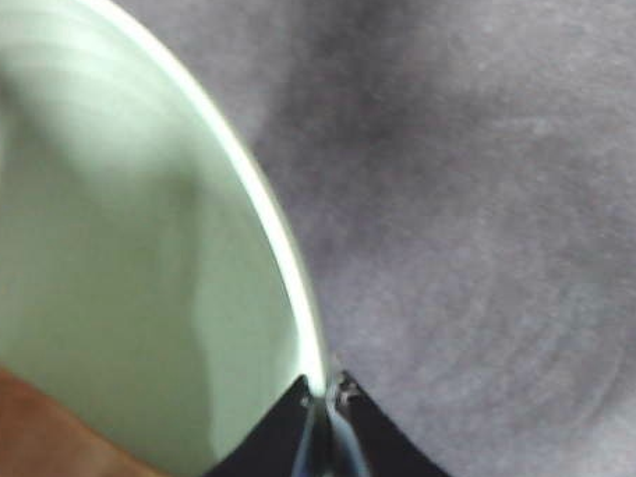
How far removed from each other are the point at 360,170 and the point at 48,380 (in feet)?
0.506

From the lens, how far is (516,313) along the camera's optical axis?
240mm

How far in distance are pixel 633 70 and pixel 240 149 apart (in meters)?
0.185

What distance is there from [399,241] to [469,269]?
0.032m

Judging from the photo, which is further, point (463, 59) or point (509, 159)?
point (463, 59)

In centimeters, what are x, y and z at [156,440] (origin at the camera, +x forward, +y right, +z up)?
(18.1, -4.7, -5.9)

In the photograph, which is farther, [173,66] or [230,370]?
[230,370]

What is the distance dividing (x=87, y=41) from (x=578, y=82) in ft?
0.600

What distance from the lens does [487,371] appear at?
240 millimetres

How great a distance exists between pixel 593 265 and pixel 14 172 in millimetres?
201

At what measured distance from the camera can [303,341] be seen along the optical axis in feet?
0.397

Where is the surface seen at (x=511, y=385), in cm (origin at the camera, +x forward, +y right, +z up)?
(23.6, 7.3, -5.6)

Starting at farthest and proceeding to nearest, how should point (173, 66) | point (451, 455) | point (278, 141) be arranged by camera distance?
point (278, 141) > point (451, 455) > point (173, 66)

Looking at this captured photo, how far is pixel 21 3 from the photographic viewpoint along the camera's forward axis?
163mm

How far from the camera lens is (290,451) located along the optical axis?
3.71 inches

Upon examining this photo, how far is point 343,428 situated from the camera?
10.4 centimetres

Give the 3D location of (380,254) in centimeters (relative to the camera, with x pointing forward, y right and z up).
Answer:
(26.8, 2.7, -0.7)

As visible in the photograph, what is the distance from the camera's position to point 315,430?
11.2 centimetres

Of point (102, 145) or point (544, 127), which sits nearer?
point (102, 145)

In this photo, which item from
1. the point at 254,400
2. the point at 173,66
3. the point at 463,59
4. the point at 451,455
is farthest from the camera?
the point at 463,59

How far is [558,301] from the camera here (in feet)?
0.771

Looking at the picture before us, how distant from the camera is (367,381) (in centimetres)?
25.9

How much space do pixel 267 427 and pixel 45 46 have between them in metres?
0.125
